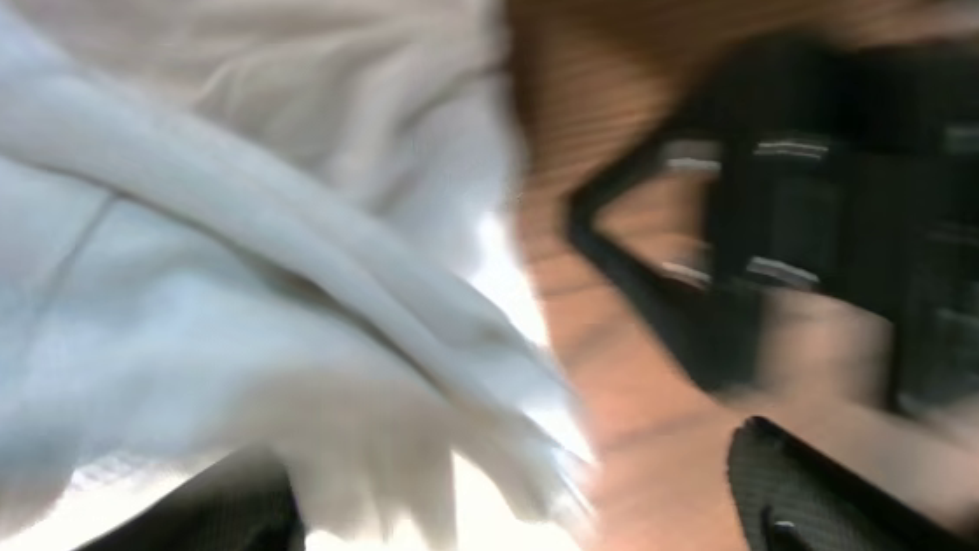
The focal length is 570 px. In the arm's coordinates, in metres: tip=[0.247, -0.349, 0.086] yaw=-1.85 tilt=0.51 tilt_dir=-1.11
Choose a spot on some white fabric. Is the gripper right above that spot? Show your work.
White fabric: at (217, 301)
Spot straight below the gripper: (408, 316)
Gap right in the picture ≈ -0.055 m
Gap up in the picture ≈ 0.008 m
Picture right, in the arm's axes = (cos(yaw), sin(yaw)) = (cos(-1.85), sin(-1.85)) = (-0.276, -0.961)
Picture up, in the arm's axes = (-sin(yaw), cos(yaw)) = (0.961, -0.276)
Move = gap right × picture right + gap up × picture up = -0.055 × (-0.276, -0.961) + 0.008 × (0.961, -0.276) = (0.023, 0.051) m
Goal = tip + move = (0.247, -0.349) + (0.023, 0.051) = (0.270, -0.298) m
Distance to move = √(0.023² + 0.051²) = 0.056 m
Lined up (within 0.02 m)? 0.056 ≥ 0.02, so no
